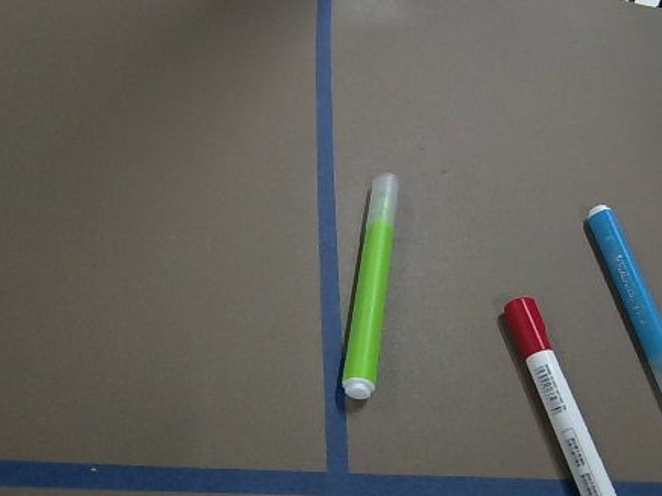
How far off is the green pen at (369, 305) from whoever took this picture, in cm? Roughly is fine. 35 cm
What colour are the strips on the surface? The strips are blue.
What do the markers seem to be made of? Mostly plastic
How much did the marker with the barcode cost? I can't tell its price from the photo.
